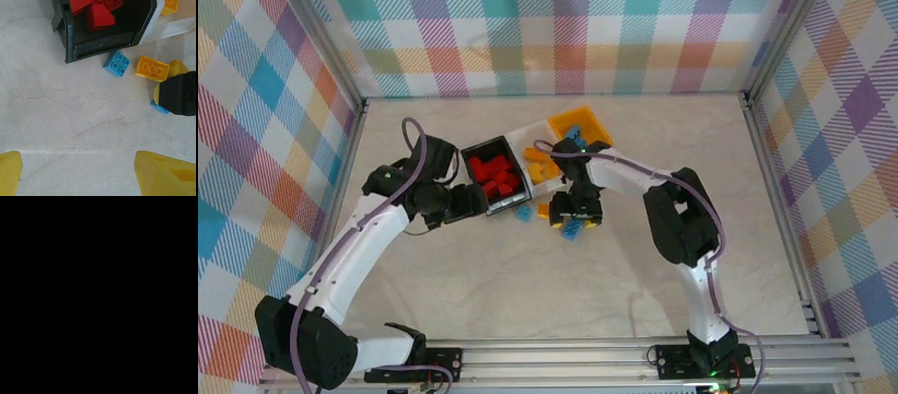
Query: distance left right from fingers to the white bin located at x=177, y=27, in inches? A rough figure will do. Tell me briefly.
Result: Should be 6 in to the right.
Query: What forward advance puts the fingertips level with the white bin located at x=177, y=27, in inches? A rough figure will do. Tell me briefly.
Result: Around 8 in to go.
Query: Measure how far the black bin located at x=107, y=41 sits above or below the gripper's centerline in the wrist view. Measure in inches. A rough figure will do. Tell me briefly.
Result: 2 in up.
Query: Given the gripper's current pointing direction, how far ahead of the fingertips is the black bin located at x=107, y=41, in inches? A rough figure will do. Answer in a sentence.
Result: I'd say 7 in.
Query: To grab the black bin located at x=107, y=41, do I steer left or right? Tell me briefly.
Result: Right, that's it.
